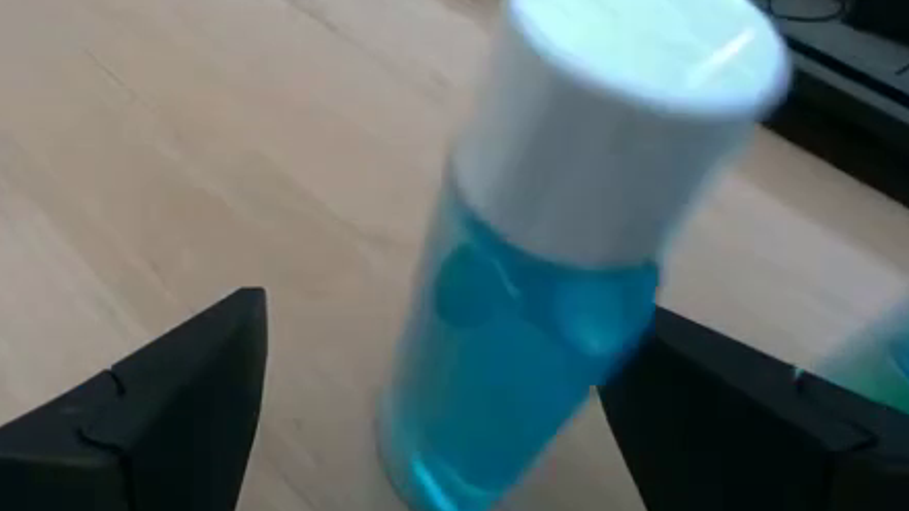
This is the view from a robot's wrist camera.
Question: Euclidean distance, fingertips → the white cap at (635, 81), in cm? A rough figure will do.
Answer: 7

